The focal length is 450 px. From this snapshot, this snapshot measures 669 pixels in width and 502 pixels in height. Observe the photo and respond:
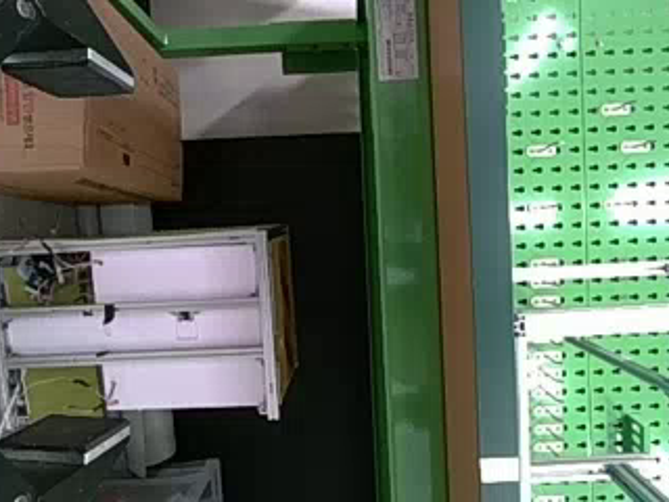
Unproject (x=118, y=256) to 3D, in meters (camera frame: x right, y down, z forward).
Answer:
(-0.407, 0.010, 0.858)

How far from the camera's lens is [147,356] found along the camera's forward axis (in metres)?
0.87

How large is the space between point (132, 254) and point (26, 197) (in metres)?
0.30

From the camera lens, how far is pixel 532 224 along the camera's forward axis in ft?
3.89

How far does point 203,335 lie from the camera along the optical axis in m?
0.87

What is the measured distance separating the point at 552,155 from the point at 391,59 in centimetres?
89.5

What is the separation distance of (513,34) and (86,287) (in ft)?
3.92

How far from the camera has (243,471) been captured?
125.5cm

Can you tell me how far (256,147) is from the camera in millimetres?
1232

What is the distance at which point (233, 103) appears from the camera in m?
1.31

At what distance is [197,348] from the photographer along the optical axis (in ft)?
2.87

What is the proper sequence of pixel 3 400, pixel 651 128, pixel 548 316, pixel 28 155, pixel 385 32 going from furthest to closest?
pixel 651 128 → pixel 3 400 → pixel 28 155 → pixel 385 32 → pixel 548 316

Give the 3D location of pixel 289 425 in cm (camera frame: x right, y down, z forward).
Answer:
(-12.3, 48.2, 124.4)

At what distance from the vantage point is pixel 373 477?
4.099 feet

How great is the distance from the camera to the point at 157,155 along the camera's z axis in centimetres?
98.3

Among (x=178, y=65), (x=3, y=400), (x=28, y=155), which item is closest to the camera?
(x=28, y=155)

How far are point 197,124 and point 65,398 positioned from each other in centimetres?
79.0

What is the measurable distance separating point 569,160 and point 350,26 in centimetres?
66.5

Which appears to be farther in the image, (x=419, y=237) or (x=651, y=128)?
(x=651, y=128)

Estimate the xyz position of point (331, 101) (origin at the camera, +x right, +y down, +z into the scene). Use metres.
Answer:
(-0.008, -0.429, 1.295)

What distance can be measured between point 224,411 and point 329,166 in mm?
731

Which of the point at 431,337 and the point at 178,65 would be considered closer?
the point at 431,337

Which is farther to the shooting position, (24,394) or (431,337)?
(24,394)
